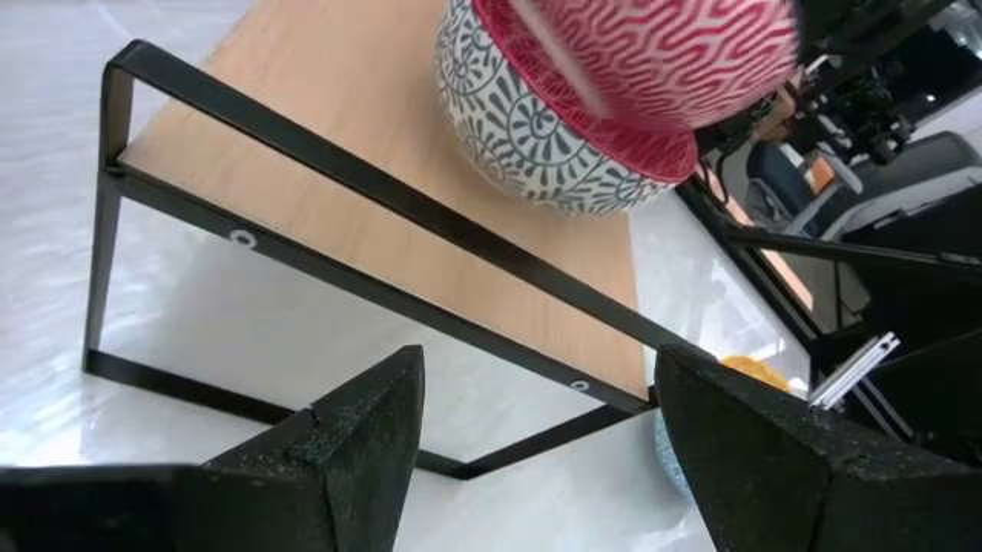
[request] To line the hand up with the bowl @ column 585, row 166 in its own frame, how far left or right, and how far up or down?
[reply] It's 18 millimeters right and 35 millimeters up.
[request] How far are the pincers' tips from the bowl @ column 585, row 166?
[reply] It's 78 millimeters.
